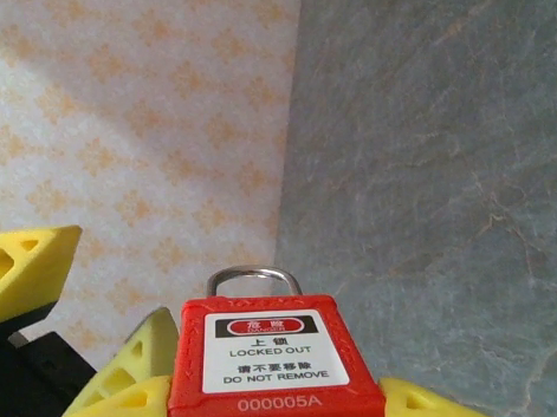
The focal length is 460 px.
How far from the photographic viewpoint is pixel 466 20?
1.179 ft

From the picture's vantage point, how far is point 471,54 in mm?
350

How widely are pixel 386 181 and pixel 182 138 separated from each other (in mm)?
413

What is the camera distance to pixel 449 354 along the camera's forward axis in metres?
0.335

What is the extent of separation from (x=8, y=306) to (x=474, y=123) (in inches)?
12.36

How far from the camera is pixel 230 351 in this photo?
8.9 cm

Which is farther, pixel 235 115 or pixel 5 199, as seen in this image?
pixel 235 115

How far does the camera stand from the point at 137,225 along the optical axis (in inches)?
28.90

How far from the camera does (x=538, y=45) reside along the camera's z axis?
29.2 cm

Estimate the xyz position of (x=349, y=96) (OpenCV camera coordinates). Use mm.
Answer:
(82, -129, 537)

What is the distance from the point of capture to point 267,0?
79.5 cm

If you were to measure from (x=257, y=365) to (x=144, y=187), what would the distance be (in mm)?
687

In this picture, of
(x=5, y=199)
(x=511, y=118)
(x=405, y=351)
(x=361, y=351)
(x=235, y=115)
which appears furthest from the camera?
(x=235, y=115)

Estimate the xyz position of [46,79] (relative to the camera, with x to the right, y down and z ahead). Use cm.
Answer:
(-34.0, -18.9, 68.8)

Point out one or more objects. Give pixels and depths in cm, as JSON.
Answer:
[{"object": "red plastic padlock", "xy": [277, 354], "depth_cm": 8.8}]

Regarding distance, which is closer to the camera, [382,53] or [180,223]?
[382,53]

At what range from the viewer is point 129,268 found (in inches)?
28.78

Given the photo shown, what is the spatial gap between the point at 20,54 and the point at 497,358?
71.6 centimetres
